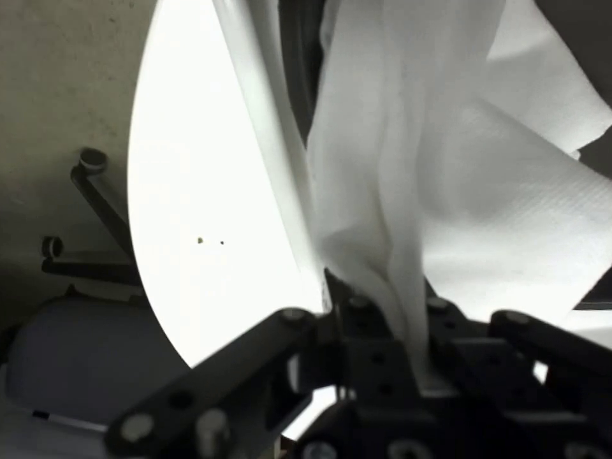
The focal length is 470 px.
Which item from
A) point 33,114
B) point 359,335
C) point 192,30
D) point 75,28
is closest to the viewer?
point 359,335

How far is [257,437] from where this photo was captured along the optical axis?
10.1 cm

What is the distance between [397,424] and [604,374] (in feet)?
0.191

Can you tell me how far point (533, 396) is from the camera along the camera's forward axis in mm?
90

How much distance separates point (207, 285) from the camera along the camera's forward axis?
13.03 inches

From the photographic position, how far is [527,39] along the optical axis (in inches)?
7.48

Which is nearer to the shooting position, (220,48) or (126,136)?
(220,48)

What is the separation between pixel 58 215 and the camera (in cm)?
129.9

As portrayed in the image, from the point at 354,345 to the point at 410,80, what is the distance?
0.084 m

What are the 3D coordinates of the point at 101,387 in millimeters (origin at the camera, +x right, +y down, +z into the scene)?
(-410, 318, 918)

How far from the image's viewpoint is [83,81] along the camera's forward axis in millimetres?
1013

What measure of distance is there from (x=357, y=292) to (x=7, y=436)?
1173 millimetres

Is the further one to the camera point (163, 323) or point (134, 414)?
point (163, 323)

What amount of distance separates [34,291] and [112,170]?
0.682 metres

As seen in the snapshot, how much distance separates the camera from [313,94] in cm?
16.0

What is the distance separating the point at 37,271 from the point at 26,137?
55.6 cm

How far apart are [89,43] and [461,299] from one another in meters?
1.018

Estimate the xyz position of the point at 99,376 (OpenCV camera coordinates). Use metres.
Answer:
(-0.414, 0.294, 0.915)

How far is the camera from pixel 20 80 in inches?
39.77

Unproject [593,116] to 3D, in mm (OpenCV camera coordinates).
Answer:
(125, -50, 212)

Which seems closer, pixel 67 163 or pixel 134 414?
pixel 134 414

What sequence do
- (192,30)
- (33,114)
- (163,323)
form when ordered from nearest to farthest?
1. (192,30)
2. (163,323)
3. (33,114)

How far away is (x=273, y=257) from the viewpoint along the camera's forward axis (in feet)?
1.009
